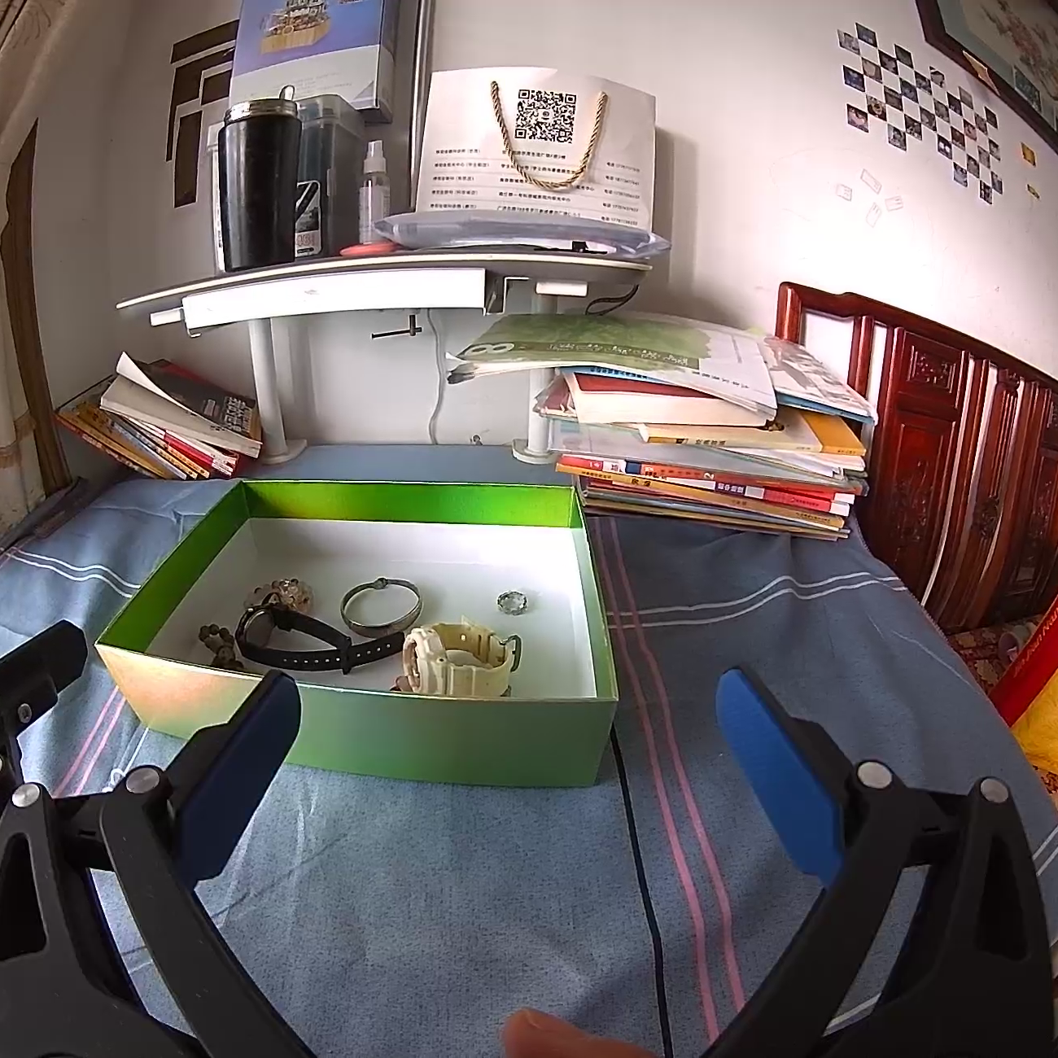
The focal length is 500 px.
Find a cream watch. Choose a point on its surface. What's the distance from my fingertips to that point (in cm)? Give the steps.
Where the fingertips would meet: pixel (515, 667), depth: about 12.9 cm
Cream watch: pixel (435, 666), depth: about 25.5 cm
Ahead = object depth - fingertip depth = 25.5 - 12.9 = 12.6 cm
Right of the fingertips: about -4.1 cm
Down from the fingertips: about 3.6 cm
Straight-line distance = sqrt(ahead^2 + right^2 + down^2) = sqrt(12.6^2 + (-4.1)^2 + 3.6^2) = 13.7 cm
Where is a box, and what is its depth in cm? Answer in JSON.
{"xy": [470, 545], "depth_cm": 39.5}
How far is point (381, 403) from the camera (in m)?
0.649
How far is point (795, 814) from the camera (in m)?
0.065
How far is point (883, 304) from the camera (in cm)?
53.9
